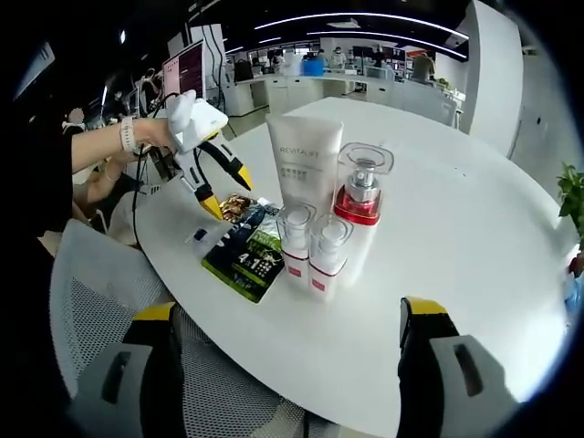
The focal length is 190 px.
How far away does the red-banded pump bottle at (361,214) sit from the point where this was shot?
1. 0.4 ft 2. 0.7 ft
1
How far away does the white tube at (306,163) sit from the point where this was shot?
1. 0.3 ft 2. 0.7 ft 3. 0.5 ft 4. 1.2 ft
3
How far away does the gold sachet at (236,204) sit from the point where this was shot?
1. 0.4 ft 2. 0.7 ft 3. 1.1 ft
3
